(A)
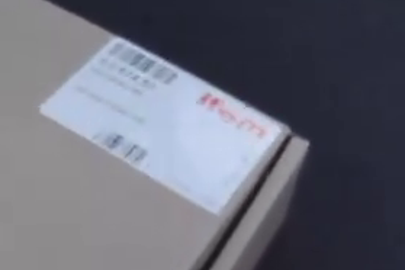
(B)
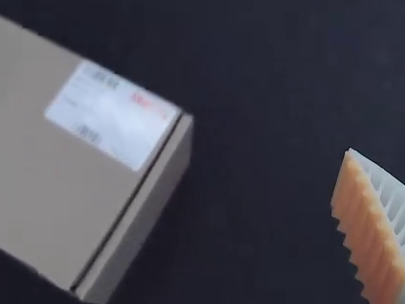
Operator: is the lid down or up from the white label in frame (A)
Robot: Down
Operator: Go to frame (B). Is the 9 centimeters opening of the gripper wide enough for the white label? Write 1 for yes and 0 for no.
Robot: 1
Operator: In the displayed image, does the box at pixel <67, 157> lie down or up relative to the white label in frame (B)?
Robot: Down
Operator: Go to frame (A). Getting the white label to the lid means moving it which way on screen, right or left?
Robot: Left
